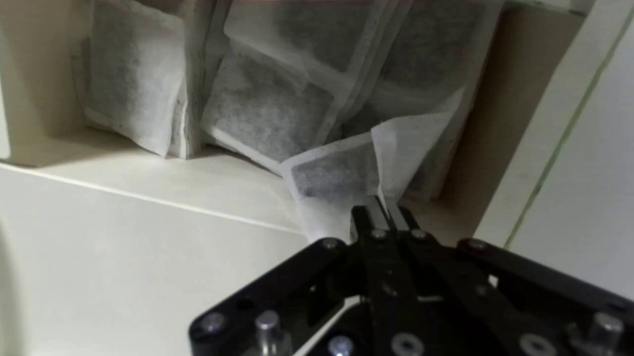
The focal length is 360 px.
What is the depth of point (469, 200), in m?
0.203
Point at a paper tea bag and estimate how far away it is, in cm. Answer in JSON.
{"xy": [331, 174], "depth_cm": 18.2}
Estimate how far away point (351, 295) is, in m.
0.127
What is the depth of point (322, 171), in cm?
18.3
